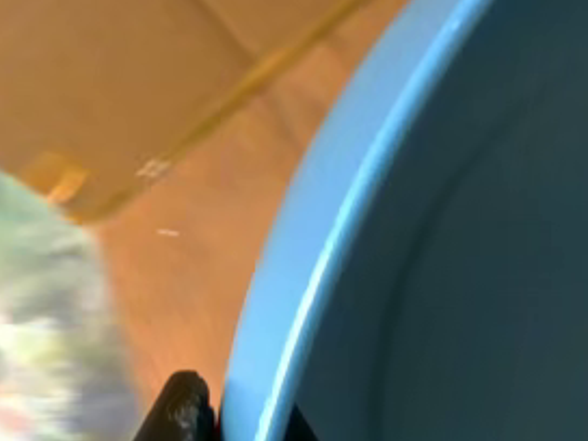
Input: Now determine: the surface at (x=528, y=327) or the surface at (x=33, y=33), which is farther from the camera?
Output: The surface at (x=33, y=33), it's more distant.
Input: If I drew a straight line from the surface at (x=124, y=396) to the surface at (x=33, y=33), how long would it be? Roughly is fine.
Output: Just about 19 inches.
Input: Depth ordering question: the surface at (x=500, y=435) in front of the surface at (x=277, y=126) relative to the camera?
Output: yep
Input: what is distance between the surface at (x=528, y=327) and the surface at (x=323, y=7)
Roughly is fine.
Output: The distance is about 18 inches.
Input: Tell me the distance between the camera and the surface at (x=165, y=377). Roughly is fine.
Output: I'd estimate 19 inches.
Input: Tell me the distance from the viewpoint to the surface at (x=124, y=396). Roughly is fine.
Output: The camera is 32 inches from the surface at (x=124, y=396).
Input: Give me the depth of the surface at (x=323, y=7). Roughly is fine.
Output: Around 22 inches.
